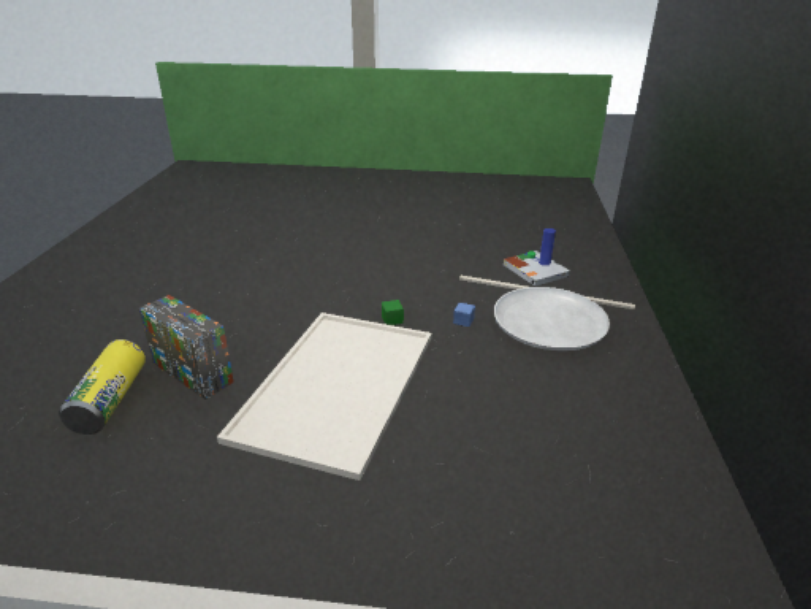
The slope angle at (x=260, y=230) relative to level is 0°.
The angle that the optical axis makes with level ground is 31°.
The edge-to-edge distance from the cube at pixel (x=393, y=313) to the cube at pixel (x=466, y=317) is 7.9 cm.
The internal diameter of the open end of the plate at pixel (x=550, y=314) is 17.3 cm.
